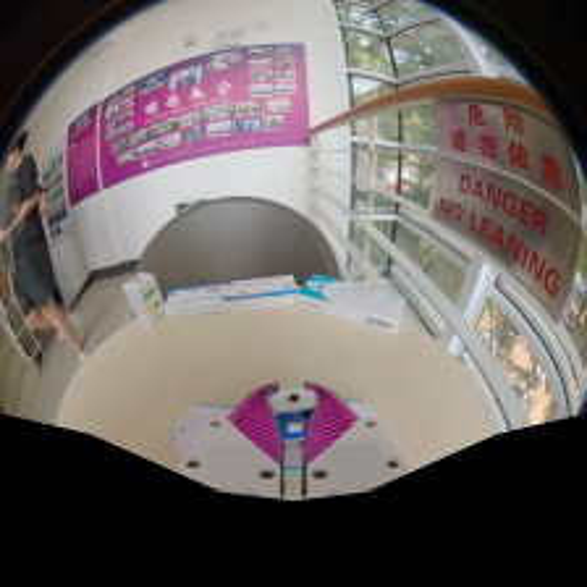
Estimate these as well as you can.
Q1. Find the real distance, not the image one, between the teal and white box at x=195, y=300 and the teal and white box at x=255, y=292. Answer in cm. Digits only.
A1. 10.2

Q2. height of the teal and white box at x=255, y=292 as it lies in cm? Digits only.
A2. 1.8

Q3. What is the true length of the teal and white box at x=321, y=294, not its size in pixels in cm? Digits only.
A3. 15.4

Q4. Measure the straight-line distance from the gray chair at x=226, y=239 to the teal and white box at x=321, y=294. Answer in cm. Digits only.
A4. 70.7

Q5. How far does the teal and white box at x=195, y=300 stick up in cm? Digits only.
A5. 1.6

